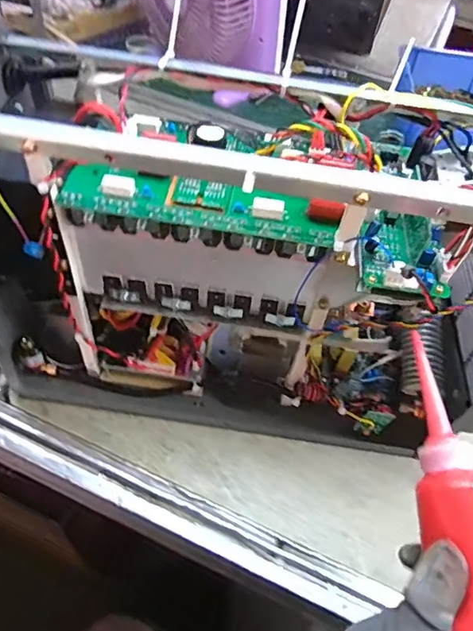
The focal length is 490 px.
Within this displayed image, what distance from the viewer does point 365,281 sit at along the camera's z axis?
343mm

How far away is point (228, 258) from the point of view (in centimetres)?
57.8

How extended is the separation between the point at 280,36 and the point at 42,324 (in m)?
0.658

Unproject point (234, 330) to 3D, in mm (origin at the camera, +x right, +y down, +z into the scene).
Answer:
(-3, 16, 506)

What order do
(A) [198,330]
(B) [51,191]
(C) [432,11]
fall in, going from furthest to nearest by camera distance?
(C) [432,11] → (A) [198,330] → (B) [51,191]

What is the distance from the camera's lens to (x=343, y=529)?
0.463 meters

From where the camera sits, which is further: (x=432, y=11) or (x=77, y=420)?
(x=432, y=11)

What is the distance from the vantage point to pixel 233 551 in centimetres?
45.6

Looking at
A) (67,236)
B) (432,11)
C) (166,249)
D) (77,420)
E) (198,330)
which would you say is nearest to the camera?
(67,236)

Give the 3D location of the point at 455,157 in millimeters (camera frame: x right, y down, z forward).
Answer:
(184, -132, 414)

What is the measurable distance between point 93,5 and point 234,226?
0.897 metres

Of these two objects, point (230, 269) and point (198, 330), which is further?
point (230, 269)

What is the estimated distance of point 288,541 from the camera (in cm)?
45.6

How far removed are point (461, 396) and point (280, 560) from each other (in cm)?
23.5

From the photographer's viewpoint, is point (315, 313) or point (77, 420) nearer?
point (315, 313)

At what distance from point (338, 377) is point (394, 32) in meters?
1.044

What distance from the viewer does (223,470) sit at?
1.610 feet

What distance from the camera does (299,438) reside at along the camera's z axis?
51.8cm

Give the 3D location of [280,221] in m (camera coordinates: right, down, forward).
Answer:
(0.032, -0.068, 0.357)

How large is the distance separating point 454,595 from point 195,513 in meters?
0.277

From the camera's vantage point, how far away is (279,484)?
49.2 cm

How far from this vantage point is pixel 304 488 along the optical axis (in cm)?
49.1

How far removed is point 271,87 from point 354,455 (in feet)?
1.189
